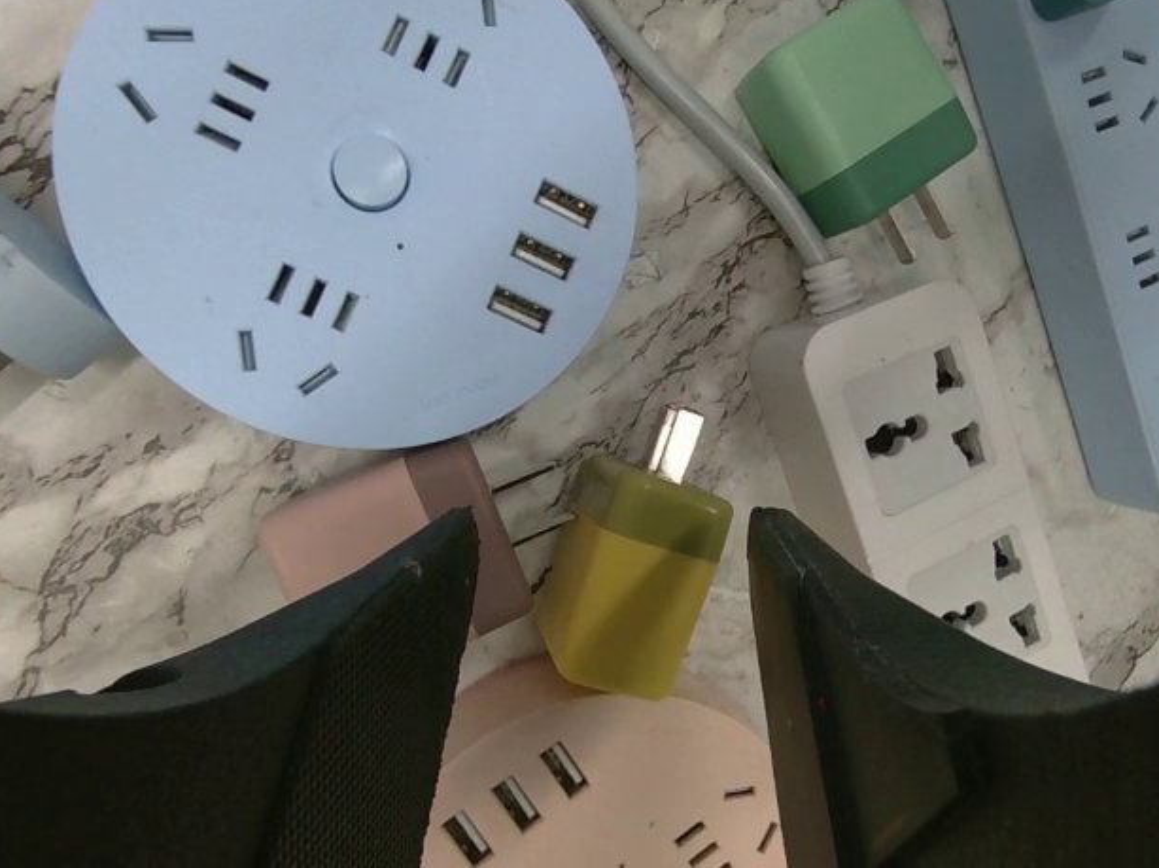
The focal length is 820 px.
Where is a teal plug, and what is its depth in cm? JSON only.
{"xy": [847, 97], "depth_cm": 18.8}
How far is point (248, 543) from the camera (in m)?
0.18
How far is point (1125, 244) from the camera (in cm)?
21.0
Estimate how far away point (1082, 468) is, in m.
0.24
